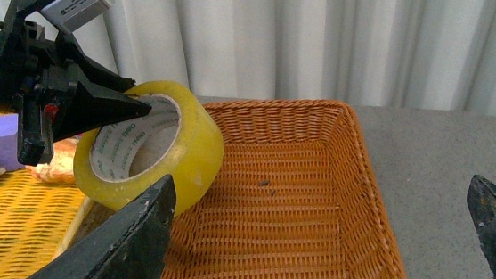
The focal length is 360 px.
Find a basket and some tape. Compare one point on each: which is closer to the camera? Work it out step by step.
Basket: at (289, 233), depth ~ 40.4 cm
Tape: at (123, 157), depth ~ 32.3 cm
Depths: 32.3 < 40.4
Closer: tape
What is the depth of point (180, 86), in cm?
30.9
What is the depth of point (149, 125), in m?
0.34
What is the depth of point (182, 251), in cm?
37.2
